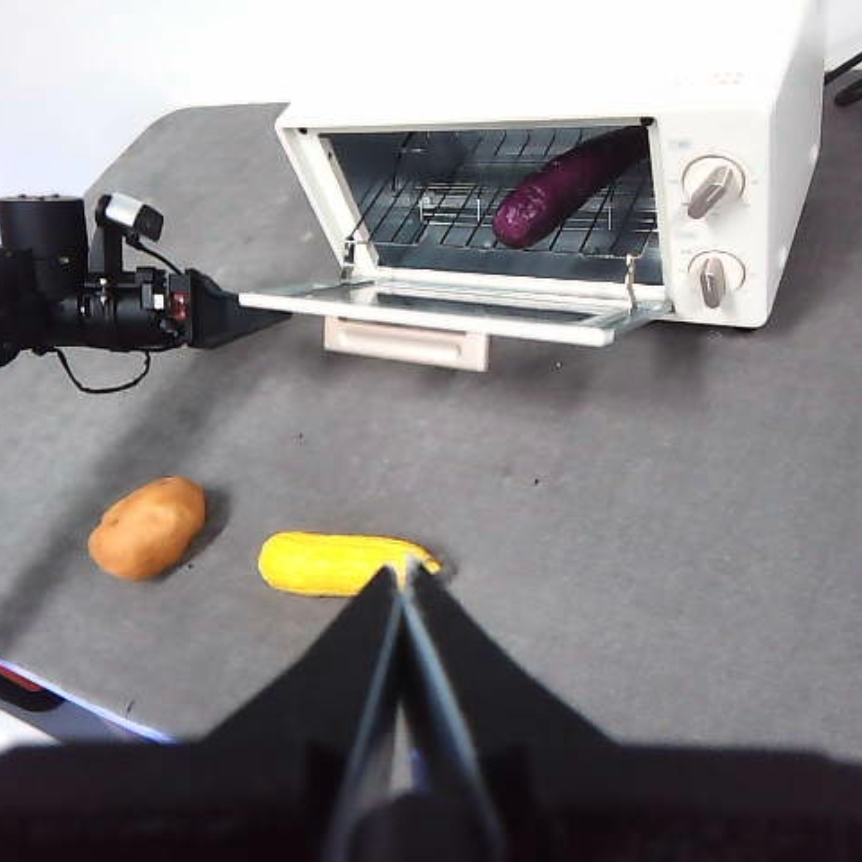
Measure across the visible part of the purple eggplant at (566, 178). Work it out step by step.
True size: about 3.9 cm
Edge pixels: (552, 160), (585, 202)
Size in the image = sqrt((585 - 552)^2 + (202 - 160)^2) = 53 px
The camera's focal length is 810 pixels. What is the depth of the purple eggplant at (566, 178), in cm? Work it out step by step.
Distance from the camera = focal length * true size / size in the image = 810 * 3.9 / 53 = 59.6 cm
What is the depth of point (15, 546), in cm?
70.6
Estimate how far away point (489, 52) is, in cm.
58.4
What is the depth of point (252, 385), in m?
0.745
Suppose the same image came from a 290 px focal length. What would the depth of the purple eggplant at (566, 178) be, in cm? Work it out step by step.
Distance from the camera = focal length * true size / size in the image = 290 * 3.9 / 53 = 21.3 cm
